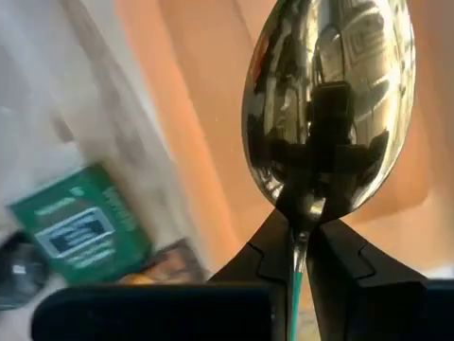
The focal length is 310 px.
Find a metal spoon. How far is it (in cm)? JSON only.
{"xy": [329, 88], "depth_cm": 7.7}
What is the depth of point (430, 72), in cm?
23.3
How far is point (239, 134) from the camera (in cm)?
23.6
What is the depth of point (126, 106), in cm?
22.2
